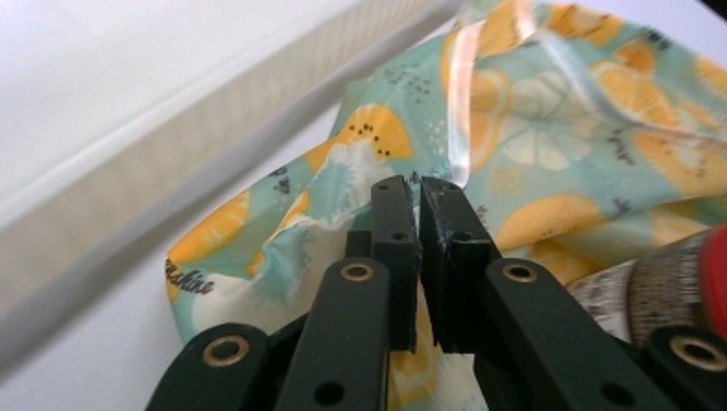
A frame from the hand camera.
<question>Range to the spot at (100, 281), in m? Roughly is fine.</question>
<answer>0.11 m</answer>
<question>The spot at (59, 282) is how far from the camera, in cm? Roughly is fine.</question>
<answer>11 cm</answer>
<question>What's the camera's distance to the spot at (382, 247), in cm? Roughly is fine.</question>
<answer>8 cm</answer>
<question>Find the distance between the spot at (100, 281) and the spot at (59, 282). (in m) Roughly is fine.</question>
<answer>0.01 m</answer>
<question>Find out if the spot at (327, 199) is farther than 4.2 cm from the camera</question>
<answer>yes</answer>
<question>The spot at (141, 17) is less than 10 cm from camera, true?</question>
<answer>no</answer>
